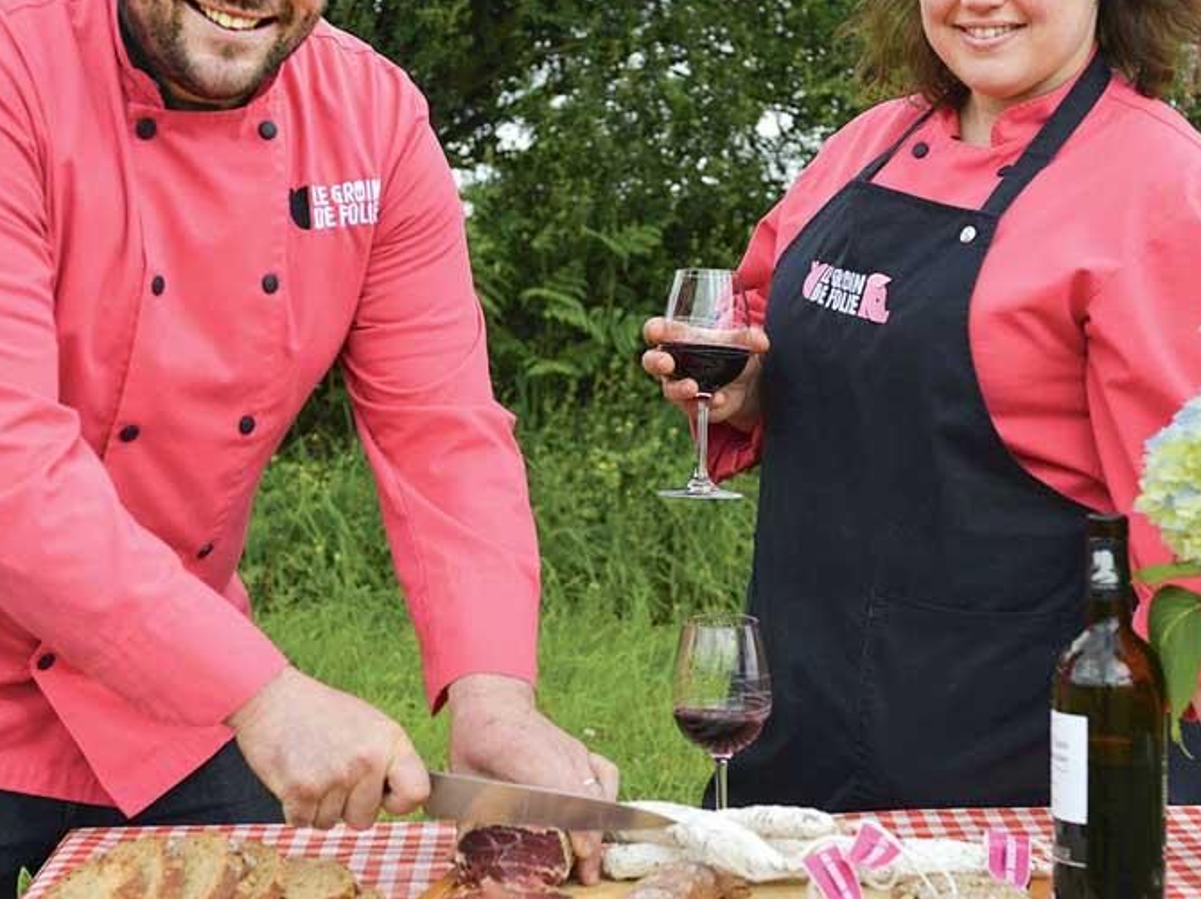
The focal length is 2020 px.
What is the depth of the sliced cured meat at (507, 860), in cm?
215.0
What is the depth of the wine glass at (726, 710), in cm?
235.0
